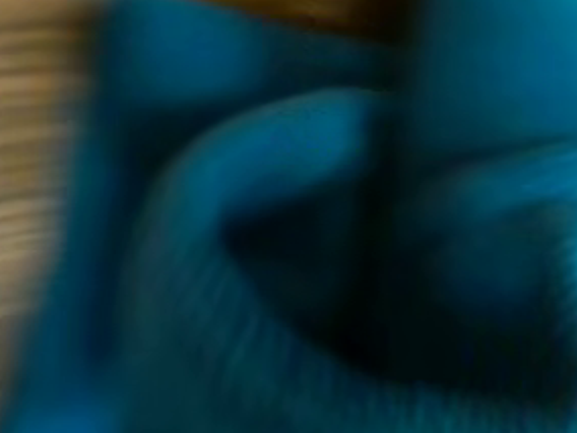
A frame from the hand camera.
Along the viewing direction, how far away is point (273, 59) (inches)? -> Approx. 3.9 inches
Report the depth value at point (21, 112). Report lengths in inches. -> Approx. 3.4 inches
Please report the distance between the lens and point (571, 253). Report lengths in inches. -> Approx. 3.1 inches
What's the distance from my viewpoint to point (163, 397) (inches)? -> Approx. 3.0 inches
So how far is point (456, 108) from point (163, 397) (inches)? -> Approx. 2.2 inches
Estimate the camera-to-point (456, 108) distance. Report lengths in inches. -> Approx. 3.7 inches
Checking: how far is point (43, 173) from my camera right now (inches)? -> Approx. 3.7 inches
